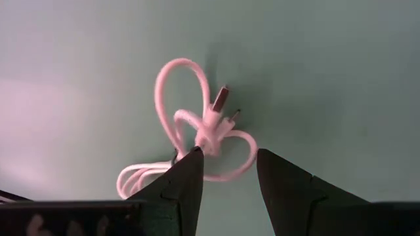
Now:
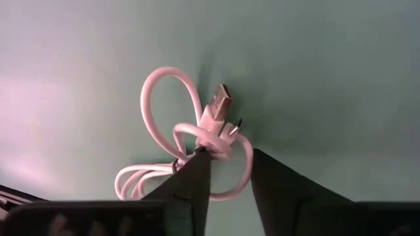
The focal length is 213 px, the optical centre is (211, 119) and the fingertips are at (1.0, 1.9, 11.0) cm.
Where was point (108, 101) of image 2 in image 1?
[116, 100]
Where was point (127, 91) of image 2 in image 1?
[135, 89]
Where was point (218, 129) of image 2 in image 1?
[216, 120]
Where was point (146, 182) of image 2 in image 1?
[144, 180]
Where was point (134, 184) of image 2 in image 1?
[134, 182]
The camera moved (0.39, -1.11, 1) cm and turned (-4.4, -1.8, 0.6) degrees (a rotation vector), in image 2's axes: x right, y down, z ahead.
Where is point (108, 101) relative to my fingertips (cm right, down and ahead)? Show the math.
In image 1: (116, 100)
Lens distortion: small
With the camera's turn undone = (116, 100) rotated by (4.4, 1.8, -0.6) degrees = (123, 85)
Shift in y = 85 - 101 = -16 px
Pixels from centre = 85 - 119 = -34 px
Depth = (focal length · move down - pixels from centre · move ahead) / shift = (213 · (-1.11) - (-34) · 1) / (-16) = (-236.43 - (-34)) / (-16) = -202.43 / (-16) = 12.7 cm
Right of the camera = (x - centre x) · depth / focal length = (108 - 211) · 12.7 / 213 = -6.1 cm
Down from the camera = (y - centre y) · depth / focal length = (101 - 119) · 12.7 / 213 = -1.1 cm
From the fingertips = (right, down, depth) - fingertips = (-6.1, -1.1, 12.7) - (1.0, 1.9, 11.0) = (-7.1, -3.0, 1.7) cm
If I closed now, would that point be between the fingertips? no
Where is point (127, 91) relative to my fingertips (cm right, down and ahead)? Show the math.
In image 1: (135, 89)
Lens distortion: small
With the camera's turn undone = (135, 89) rotated by (4.4, 1.8, -0.6) degrees = (141, 73)
Shift in y = 73 - 91 = -18 px
Pixels from centre = 73 - 119 = -46 px
Depth = (focal length · move down - pixels from centre · move ahead) / shift = (213 · (-1.11) - (-46) · 1) / (-18) = (-236.43 - (-46)) / (-18) = -190.43 / (-18) = 10.6 cm
Right of the camera = (x - centre x) · depth / focal length = (127 - 211) · 10.6 / 213 = -4.2 cm
Down from the camera = (y - centre y) · depth / focal length = (91 - 119) · 10.6 / 213 = -1.4 cm
From the fingertips = (right, down, depth) - fingertips = (-4.2, -1.4, 10.6) - (1.0, 1.9, 11.0) = (-5.2, -3.3, -0.4) cm
If I closed now, would that point be between the fingertips? no
